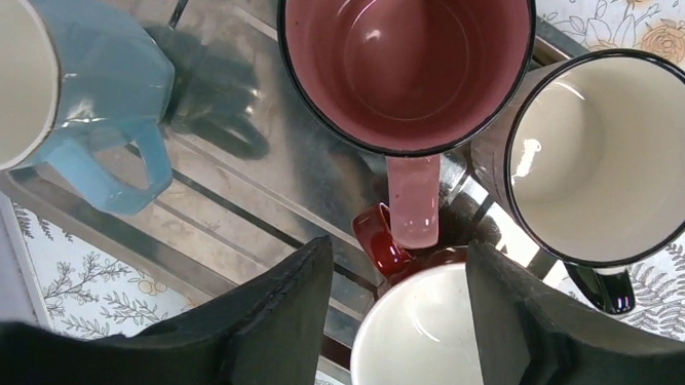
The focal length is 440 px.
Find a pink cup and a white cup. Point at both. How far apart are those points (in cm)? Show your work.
Pink cup: pixel (405, 43), depth ≈ 25.6 cm
White cup: pixel (421, 356), depth ≈ 27.0 cm
Offset across the image ≈ 18.7 cm
Depth offset = 27.0 - 25.6 = 1.4 cm
Straight-line distance = √(offset across the image² + depth offset²) = √(18.7² + 1.4²) = 18.8 cm
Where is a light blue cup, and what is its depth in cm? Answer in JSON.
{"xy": [102, 81], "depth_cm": 18.0}
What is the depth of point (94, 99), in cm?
17.6
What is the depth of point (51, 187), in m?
0.276
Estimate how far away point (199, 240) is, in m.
0.286
